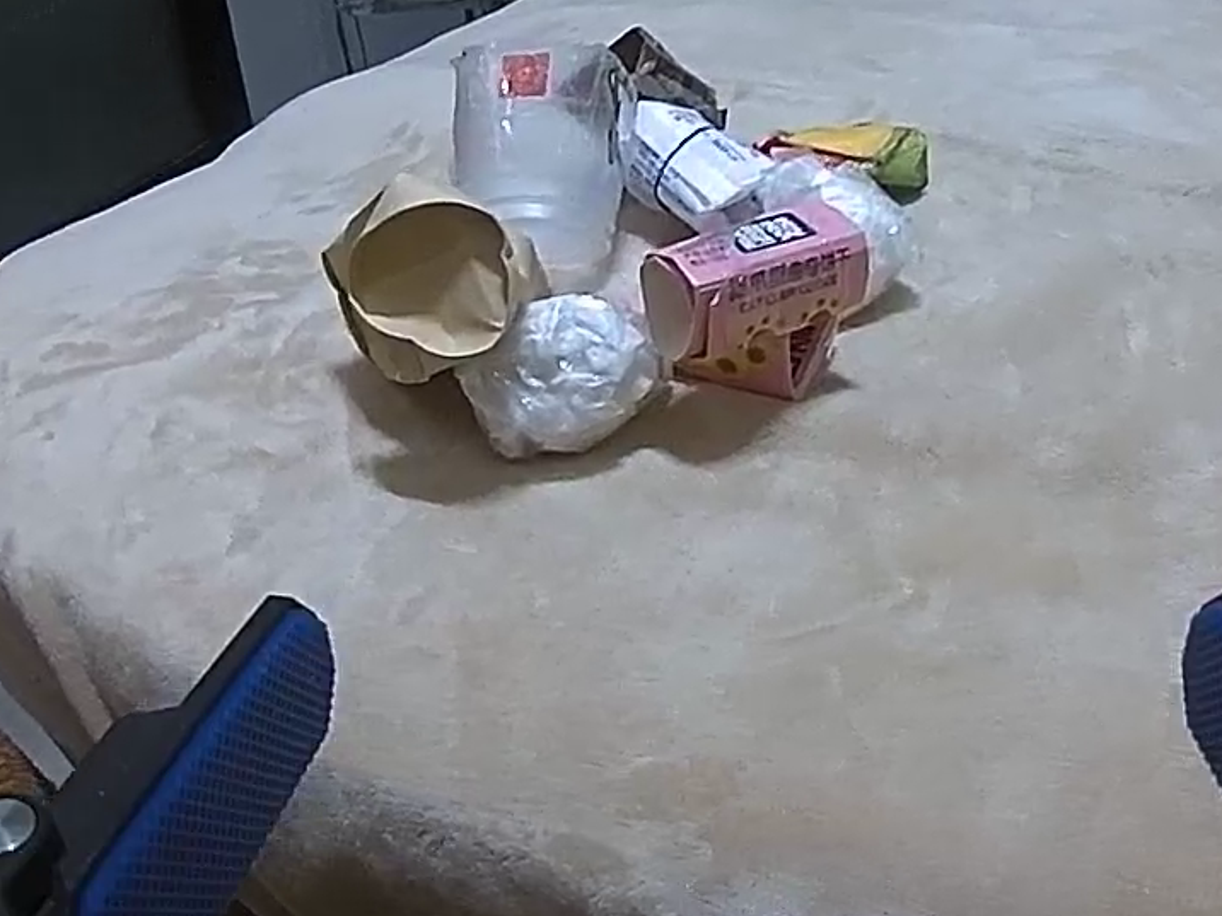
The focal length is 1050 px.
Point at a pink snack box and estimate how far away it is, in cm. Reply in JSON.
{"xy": [744, 307], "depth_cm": 29.1}
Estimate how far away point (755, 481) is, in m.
0.296
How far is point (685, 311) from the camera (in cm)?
28.5
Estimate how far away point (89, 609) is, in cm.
26.6
